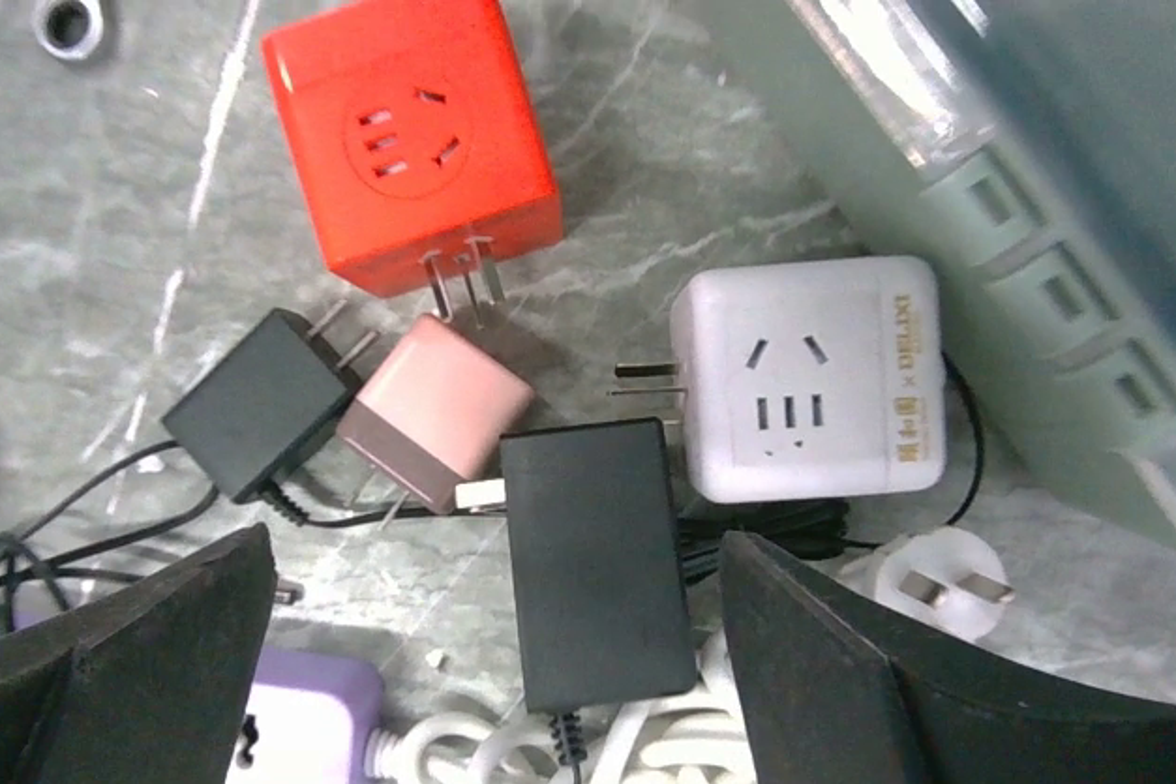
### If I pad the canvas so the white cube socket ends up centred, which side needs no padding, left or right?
left

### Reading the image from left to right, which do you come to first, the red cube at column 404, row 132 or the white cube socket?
the red cube

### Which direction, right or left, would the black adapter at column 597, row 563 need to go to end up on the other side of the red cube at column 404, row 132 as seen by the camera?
left

